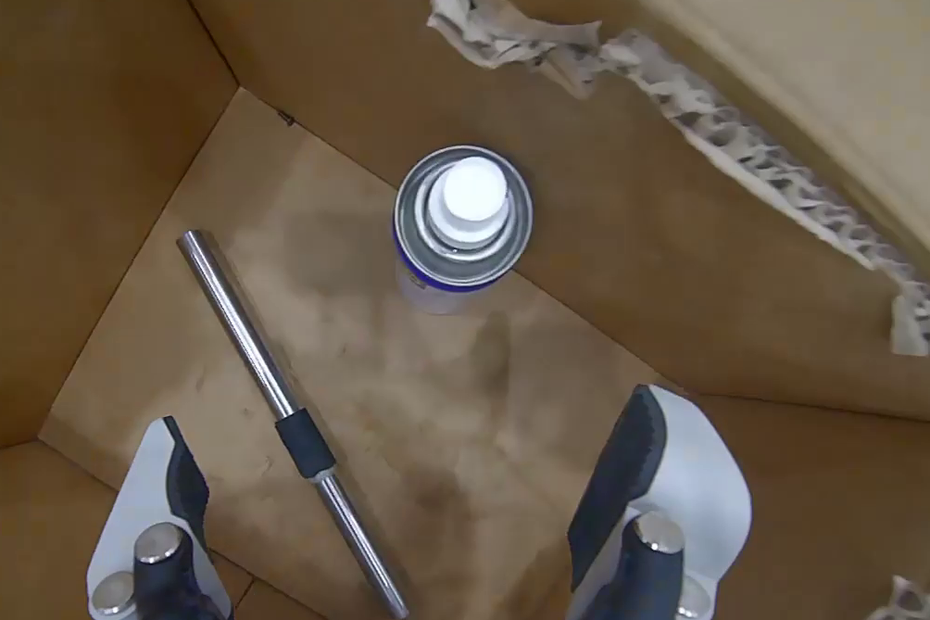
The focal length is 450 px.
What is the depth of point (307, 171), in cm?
22.6
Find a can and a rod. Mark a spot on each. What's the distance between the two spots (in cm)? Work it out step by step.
Can: at (464, 228), depth: about 12.6 cm
Rod: at (292, 421), depth: about 22.2 cm
Difference in the image plane: about 10.1 cm
Depth difference = 22.2 - 12.6 = 9.6 cm
Distance = sqrt(difference in the image plane^2 + depth difference^2) = sqrt(10.1^2 + 9.6^2) = 13.9 cm
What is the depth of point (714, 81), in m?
0.08
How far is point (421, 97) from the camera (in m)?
0.14
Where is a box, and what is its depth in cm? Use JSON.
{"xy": [25, 189], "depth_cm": 15.5}
